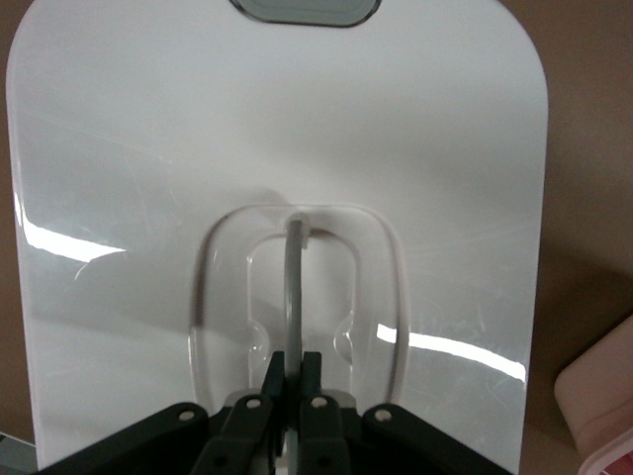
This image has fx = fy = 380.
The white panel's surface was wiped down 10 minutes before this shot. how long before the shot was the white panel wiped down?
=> 10 minutes
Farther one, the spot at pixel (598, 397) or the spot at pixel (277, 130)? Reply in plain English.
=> The spot at pixel (598, 397) sits farther back.
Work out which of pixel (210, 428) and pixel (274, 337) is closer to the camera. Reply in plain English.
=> Going with pixel (210, 428).
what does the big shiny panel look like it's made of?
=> Glossy plastic
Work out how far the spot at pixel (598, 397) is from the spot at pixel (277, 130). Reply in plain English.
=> Somewhere around 0.475 meters.
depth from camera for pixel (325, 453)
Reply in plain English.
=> I'd say 0.088 meters.
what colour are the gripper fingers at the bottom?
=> The gripper fingers are black.
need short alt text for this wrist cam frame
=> Black gripper over a shiny white panel
